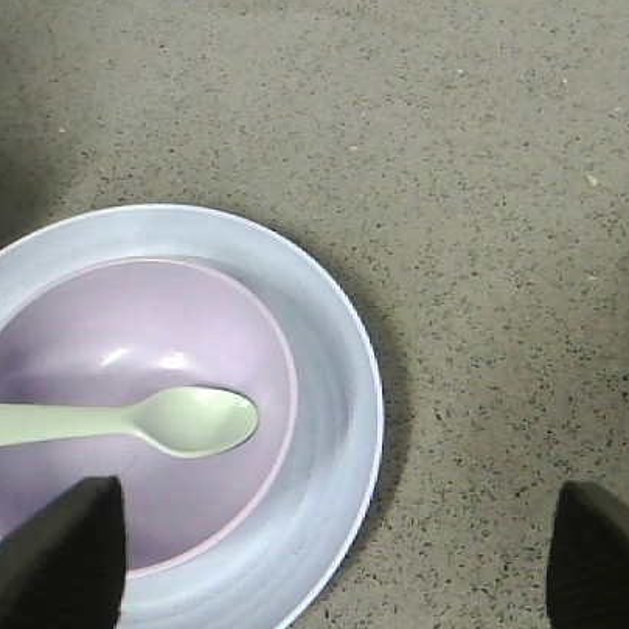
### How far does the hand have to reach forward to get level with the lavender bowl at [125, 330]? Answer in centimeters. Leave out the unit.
23.5

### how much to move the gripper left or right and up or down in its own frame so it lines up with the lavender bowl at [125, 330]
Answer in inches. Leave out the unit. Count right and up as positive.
-3.9, -2.0

